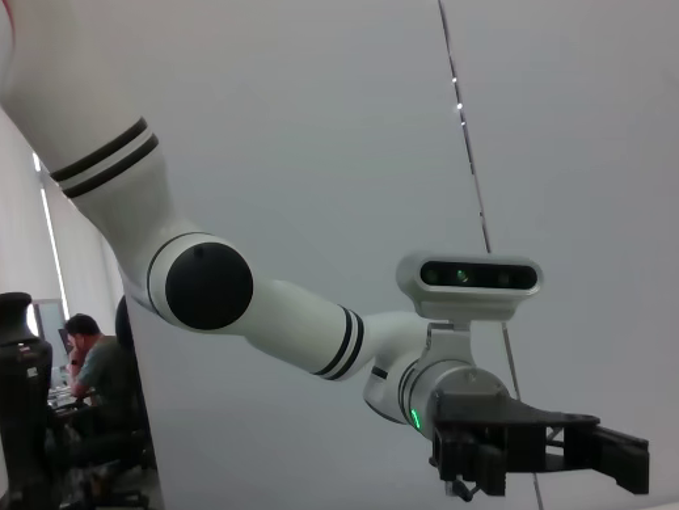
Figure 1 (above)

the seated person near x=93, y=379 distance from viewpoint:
3896 mm
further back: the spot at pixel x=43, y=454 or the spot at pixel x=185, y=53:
the spot at pixel x=43, y=454
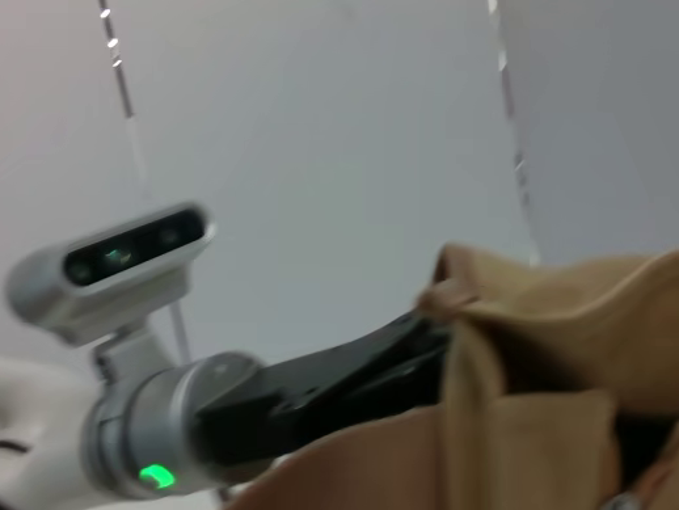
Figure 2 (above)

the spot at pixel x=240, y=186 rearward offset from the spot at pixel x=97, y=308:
475 mm
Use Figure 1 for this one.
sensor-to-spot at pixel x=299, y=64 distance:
853 mm
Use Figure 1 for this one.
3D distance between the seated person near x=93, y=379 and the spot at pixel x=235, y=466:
3239 mm
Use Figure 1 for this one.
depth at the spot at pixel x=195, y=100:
863 mm
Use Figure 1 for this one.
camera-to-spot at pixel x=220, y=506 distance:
865 mm
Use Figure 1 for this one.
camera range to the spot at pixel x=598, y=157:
833 mm
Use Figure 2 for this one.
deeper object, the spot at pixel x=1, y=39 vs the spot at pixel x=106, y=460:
the spot at pixel x=1, y=39
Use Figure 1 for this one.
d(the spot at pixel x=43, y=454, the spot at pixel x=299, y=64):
2813 mm
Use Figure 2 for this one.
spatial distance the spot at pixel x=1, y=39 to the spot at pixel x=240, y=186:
250 mm
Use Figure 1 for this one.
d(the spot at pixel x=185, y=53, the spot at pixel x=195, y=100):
51 mm
